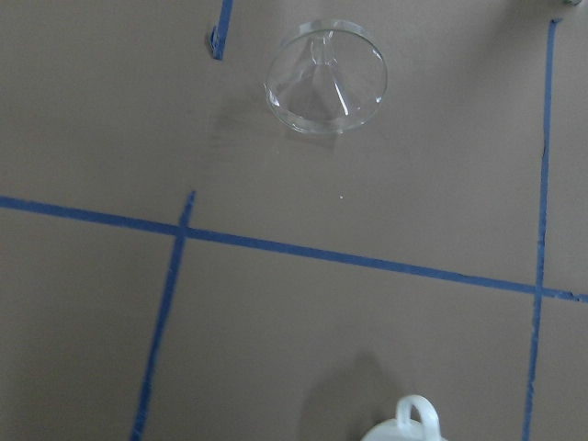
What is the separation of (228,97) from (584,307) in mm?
466

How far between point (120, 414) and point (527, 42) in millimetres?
598

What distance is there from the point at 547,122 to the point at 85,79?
507 millimetres

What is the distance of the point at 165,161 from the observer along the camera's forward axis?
396 mm

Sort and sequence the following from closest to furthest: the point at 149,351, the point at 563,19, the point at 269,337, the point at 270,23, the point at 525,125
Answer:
the point at 149,351, the point at 269,337, the point at 270,23, the point at 525,125, the point at 563,19

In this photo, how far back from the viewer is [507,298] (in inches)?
18.51

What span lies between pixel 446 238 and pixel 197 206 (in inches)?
10.36

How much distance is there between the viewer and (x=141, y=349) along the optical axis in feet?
1.226

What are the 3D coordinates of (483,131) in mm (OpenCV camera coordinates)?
(216, -103, 485)

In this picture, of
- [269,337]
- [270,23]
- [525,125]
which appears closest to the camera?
[269,337]

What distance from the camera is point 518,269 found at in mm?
477

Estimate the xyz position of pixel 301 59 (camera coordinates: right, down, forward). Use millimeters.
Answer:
(8, -169, 441)

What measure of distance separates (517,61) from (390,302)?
0.332 metres

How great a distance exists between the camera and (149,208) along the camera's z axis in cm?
38.8

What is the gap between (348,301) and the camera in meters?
0.424

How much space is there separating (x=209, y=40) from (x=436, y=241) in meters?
0.311

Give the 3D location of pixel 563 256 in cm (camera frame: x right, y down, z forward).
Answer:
(31.3, 4.0, 49.4)

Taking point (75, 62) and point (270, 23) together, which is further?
point (270, 23)

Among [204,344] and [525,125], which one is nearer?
[204,344]

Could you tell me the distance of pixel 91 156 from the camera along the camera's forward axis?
38.1cm

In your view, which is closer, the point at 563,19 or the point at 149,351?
the point at 149,351

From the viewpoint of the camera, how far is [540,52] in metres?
0.520

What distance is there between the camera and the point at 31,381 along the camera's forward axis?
0.352 metres
